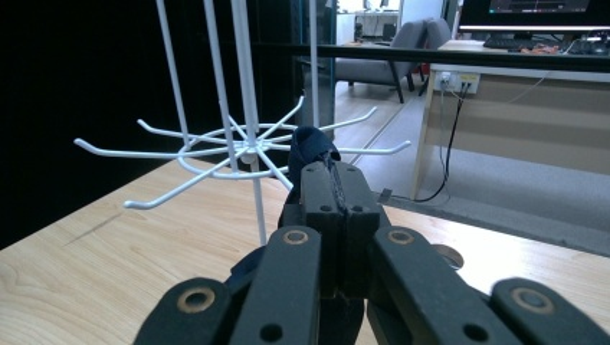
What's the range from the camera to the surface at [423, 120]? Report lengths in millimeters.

1424 millimeters.

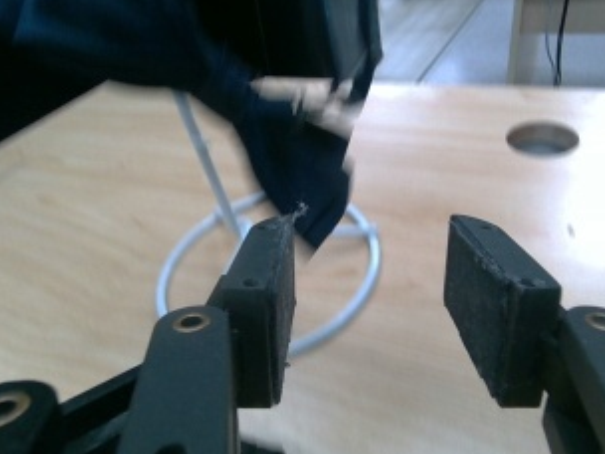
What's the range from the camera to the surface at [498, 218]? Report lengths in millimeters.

255 millimeters.

